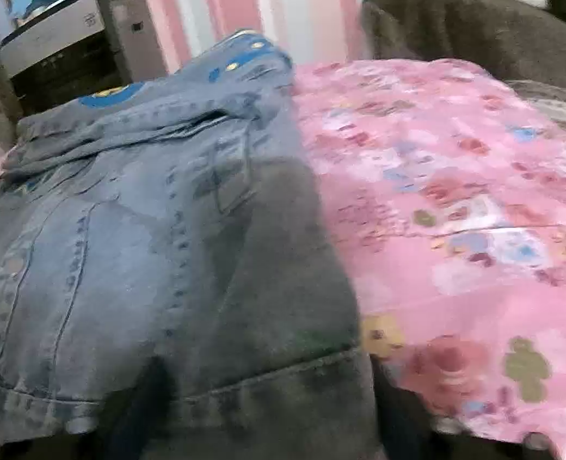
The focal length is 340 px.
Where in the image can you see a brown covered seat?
(506,32)

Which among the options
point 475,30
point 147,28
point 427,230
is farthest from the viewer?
point 147,28

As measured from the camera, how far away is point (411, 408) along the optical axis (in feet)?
0.25

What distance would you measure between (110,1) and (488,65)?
825 mm

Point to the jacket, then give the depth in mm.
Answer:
[131, 250], 168 mm

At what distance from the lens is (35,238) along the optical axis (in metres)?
0.20

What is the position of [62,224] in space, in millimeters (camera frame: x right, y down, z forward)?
(-155, -8, 200)

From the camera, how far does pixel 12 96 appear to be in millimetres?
753

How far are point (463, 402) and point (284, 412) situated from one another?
7.3cm

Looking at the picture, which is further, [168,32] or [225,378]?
[168,32]

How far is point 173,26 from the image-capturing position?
2.863ft

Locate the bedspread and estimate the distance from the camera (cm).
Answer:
(506, 266), 14.5 cm

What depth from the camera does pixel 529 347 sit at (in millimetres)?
110

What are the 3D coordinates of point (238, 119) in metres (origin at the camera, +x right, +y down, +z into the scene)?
(-0.042, -0.107, 0.309)

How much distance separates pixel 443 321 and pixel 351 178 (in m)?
0.12

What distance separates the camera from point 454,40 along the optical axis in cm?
48.0

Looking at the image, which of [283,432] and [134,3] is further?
[134,3]

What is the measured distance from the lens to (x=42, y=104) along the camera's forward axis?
70.1 centimetres

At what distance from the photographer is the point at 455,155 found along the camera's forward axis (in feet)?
0.76

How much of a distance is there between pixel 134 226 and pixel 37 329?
83 mm
